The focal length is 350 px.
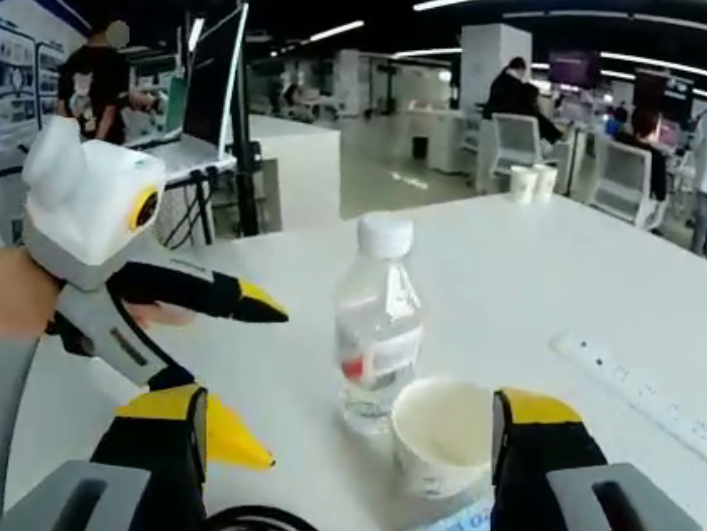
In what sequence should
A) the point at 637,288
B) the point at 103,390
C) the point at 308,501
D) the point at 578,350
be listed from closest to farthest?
the point at 308,501
the point at 103,390
the point at 578,350
the point at 637,288

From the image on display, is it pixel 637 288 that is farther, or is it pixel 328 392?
pixel 637 288

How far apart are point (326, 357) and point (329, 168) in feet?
6.009

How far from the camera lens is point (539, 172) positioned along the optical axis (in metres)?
0.799

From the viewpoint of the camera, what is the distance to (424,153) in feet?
14.279

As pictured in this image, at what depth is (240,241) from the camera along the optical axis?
0.591 meters

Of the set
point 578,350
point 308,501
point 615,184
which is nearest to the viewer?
point 308,501

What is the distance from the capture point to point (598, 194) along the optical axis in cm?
193.8

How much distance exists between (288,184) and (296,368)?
176.1 cm

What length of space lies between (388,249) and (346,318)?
53 millimetres

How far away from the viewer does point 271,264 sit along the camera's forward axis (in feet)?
1.712

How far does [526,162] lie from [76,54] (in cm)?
306.4

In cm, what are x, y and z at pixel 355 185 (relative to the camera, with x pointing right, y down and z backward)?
(1.9, -80.5, -352.8)

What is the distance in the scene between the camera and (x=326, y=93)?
4.747 metres

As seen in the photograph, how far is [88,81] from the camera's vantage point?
46.57 inches

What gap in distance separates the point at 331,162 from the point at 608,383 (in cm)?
194.2

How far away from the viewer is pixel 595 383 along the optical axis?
0.949 ft

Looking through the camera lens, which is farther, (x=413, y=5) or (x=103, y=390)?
(x=413, y=5)

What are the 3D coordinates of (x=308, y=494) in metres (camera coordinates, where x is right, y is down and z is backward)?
(-0.031, 0.164, -0.213)

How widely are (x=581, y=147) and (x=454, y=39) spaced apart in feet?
10.045

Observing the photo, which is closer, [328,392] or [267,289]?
[328,392]

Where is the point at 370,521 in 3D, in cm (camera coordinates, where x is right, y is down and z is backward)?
(1.2, 17.4, -19.5)

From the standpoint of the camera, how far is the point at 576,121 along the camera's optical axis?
2.611 m
